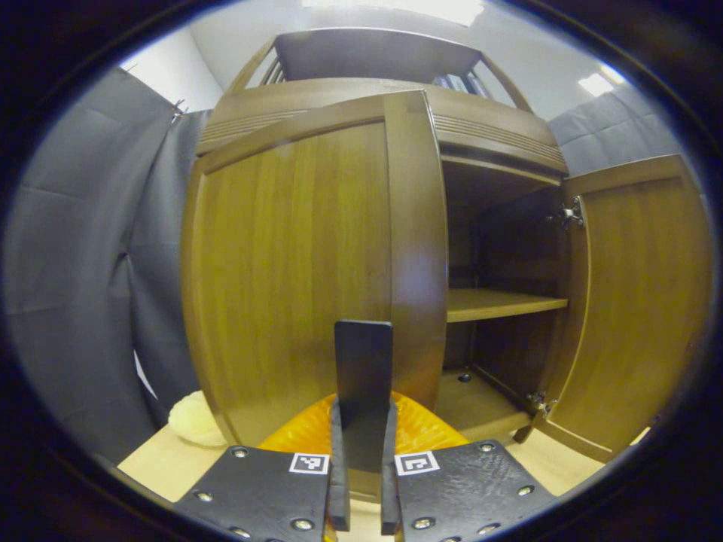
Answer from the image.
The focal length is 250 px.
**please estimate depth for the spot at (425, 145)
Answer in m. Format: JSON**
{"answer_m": 0.13}

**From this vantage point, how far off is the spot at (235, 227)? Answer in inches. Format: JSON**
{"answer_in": 7}

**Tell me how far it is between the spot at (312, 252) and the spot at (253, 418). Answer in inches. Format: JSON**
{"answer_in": 9}

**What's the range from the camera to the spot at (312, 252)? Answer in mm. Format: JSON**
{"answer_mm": 167}

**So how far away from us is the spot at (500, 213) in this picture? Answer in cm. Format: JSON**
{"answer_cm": 49}

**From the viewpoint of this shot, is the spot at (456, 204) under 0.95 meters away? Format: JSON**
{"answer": true}

